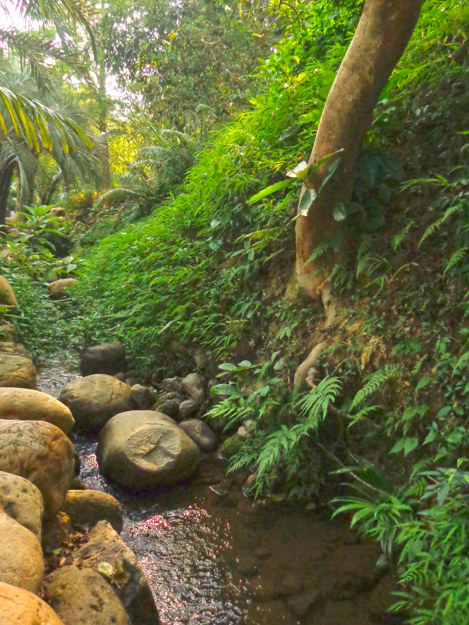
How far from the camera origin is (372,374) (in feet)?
11.0

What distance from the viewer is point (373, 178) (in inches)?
148

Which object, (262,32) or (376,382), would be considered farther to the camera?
(262,32)

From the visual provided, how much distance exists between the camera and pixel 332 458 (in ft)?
11.8

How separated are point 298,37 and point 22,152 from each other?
949 centimetres

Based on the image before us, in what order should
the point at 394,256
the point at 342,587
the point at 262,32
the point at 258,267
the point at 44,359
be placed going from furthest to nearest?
the point at 262,32 → the point at 44,359 → the point at 258,267 → the point at 394,256 → the point at 342,587

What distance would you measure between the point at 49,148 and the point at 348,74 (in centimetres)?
515

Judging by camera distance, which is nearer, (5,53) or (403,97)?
(403,97)

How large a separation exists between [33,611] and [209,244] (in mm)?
4403

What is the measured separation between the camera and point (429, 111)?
3.81 m

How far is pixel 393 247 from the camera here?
3598mm

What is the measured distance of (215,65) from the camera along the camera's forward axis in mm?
10672

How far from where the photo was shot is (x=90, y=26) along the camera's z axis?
27.0 ft

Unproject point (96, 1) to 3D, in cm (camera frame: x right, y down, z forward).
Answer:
(-322, -727, 1022)

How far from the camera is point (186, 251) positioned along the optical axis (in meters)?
6.00

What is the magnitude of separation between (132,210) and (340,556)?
9180 millimetres

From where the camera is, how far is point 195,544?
3411 mm

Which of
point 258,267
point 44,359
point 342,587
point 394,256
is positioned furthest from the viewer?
point 44,359

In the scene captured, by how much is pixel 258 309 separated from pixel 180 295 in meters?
1.39

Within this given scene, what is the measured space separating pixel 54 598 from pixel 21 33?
9.28 metres

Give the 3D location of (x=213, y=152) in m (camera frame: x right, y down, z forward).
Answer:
(-0.32, -2.45, 6.80)

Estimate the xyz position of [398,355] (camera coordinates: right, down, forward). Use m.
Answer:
(1.18, 0.30, 3.28)

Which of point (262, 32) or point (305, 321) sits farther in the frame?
point (262, 32)
